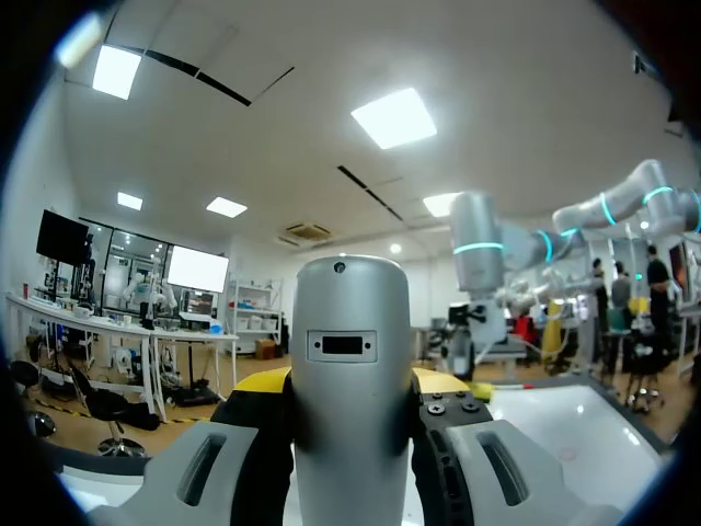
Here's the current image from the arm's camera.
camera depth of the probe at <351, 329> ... 3.0 inches
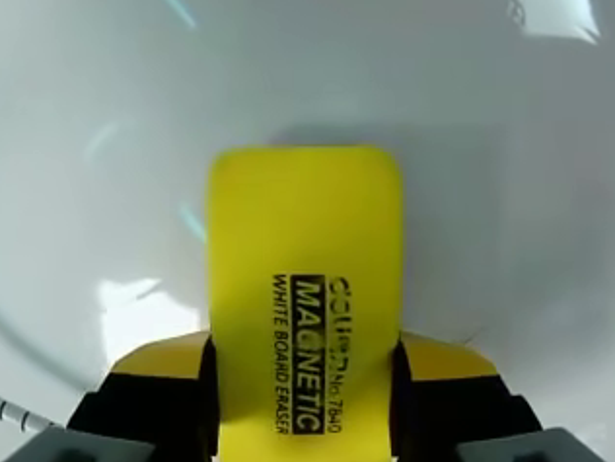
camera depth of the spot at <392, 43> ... 4.9 inches
